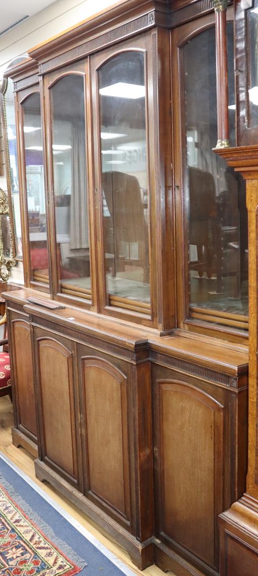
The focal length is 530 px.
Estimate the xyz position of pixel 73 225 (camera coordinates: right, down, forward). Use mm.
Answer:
(-270, -304, 2570)

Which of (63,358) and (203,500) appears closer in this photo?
(203,500)

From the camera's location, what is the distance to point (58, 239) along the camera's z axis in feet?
8.82

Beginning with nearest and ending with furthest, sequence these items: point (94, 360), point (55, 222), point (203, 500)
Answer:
point (203, 500) < point (94, 360) < point (55, 222)

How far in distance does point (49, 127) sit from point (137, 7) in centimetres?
86

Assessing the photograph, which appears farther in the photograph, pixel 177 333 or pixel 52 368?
pixel 52 368

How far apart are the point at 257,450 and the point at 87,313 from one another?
113 centimetres

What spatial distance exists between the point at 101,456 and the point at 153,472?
31cm

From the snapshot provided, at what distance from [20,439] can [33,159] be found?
1626 millimetres

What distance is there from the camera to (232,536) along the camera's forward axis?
1603 millimetres

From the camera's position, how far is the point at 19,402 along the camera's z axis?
3110mm

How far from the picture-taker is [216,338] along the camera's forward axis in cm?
189

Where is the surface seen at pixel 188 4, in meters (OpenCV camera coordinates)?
(0.20, -0.97, 1.80)

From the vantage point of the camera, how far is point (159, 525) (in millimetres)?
2115

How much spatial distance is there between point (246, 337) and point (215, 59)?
937mm

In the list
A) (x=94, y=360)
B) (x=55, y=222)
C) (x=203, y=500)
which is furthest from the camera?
(x=55, y=222)

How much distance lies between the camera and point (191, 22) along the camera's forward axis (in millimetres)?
1820

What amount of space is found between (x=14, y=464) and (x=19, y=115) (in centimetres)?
198

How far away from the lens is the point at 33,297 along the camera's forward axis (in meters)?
2.84

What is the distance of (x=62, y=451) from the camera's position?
2644 mm

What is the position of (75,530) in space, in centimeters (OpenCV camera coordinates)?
(-24, 110, 240)

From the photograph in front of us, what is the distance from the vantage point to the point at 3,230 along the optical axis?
12.8 feet

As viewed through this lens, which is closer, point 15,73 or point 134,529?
point 134,529
